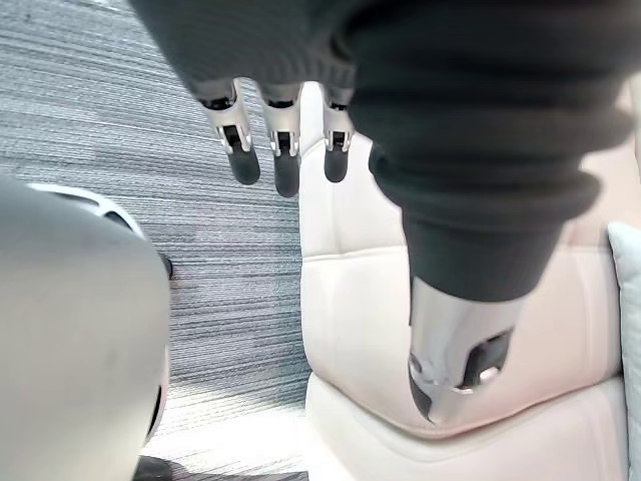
point (624,298) depth value ... 42 cm
point (199,72) depth value ... 7 cm
point (236,90) depth value ... 11 cm
point (601,215) depth value ... 41 cm
point (447,271) depth value ... 7 cm
point (307,381) depth value ... 64 cm
estimated 3D distance, point (601,215) to point (447,271) ... 48 cm
